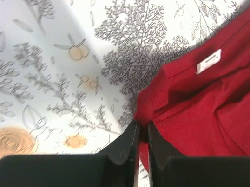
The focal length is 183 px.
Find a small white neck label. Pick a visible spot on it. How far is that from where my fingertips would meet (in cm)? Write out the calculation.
Where the fingertips would meet: at (142, 124), depth ≈ 14.9 cm
Small white neck label: at (209, 62), depth ≈ 16.1 cm
Ahead = object depth − fingertip depth = 16.1 − 14.9 = 1.2 cm
Right of the fingertips ≈ 5.9 cm
Down from the fingertips ≈ -5.4 cm
Total distance = √(ahead² + right² + down²) = √(1.2² + 5.9² + (-5.4)²) = 8.1 cm
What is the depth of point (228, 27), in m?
0.17
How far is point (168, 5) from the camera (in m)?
0.15
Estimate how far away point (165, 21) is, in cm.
15.3
